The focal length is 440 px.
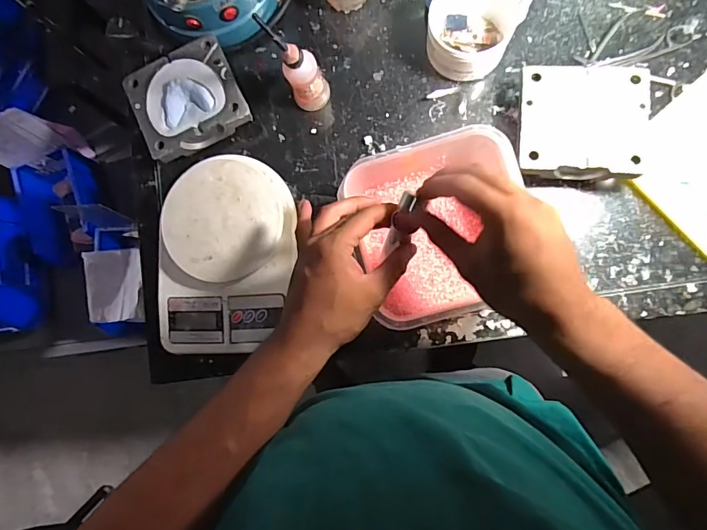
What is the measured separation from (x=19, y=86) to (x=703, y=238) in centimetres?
98.4

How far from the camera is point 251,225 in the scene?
505mm

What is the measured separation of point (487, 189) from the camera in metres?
0.307

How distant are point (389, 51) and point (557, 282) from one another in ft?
1.275

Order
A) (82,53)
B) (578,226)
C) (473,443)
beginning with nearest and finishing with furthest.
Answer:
1. (473,443)
2. (82,53)
3. (578,226)

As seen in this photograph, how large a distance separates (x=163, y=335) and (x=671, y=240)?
0.595 meters

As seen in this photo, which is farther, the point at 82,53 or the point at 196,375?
the point at 82,53

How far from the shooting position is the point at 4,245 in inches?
27.21

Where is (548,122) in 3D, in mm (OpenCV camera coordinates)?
(207, -151, 475)

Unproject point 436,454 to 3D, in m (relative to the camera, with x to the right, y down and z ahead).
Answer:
(0.045, 0.102, 0.239)

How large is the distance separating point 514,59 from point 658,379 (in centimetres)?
40.9

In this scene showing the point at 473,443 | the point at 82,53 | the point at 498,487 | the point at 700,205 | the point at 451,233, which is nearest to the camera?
the point at 498,487

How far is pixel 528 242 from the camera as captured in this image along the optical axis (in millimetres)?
290

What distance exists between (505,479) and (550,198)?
588 millimetres

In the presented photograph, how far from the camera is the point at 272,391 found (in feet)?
1.095

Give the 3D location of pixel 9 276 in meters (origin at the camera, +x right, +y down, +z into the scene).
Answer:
(-0.552, 0.018, 0.701)

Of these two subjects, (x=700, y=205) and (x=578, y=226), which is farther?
(x=578, y=226)

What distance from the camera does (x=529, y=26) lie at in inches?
21.19

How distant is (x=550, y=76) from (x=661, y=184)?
17.7 cm

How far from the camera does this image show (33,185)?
28.18 inches

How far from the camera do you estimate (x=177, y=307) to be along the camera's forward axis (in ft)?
1.734

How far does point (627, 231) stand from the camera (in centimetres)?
50.5
